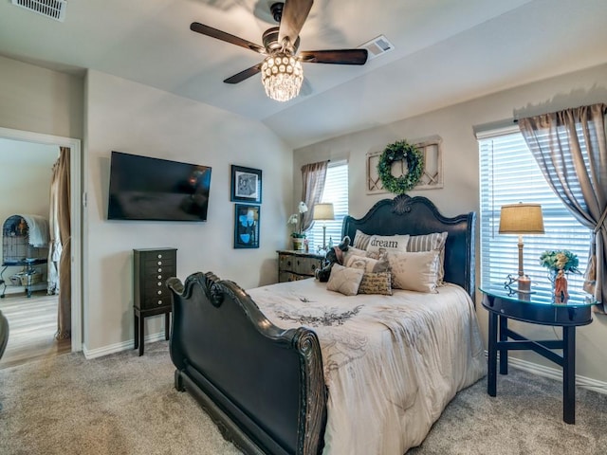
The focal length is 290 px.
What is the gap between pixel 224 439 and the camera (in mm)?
1920

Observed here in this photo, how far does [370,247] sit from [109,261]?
2.97m

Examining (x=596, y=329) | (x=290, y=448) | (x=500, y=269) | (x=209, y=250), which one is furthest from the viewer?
(x=209, y=250)

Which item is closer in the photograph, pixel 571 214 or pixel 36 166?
pixel 571 214

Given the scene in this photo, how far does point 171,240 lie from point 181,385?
6.21 feet

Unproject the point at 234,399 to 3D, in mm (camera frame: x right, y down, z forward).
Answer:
(-441, 1105, 1872)

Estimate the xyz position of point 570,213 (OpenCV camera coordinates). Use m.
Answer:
(2.39, -0.12, 2.62)

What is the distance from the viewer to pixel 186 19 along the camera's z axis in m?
2.40

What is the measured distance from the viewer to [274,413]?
1.52 meters

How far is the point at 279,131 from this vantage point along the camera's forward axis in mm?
4867

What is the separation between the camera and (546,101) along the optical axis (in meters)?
2.71

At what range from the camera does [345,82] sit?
11.3ft

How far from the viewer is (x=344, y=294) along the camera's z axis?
105 inches

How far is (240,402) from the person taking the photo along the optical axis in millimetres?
1811

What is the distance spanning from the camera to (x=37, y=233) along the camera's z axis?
6074mm

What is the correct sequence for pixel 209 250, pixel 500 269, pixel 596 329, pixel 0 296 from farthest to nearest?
pixel 0 296 > pixel 209 250 > pixel 500 269 > pixel 596 329

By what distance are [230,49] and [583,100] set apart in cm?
321

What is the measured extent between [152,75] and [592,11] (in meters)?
3.96

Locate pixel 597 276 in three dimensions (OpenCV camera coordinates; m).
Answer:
(2.41, 0.40, 2.39)

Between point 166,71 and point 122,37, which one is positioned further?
point 166,71

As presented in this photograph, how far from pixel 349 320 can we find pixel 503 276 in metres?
2.11

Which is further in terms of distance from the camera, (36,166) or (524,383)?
(36,166)

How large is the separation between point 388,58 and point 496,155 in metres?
1.51
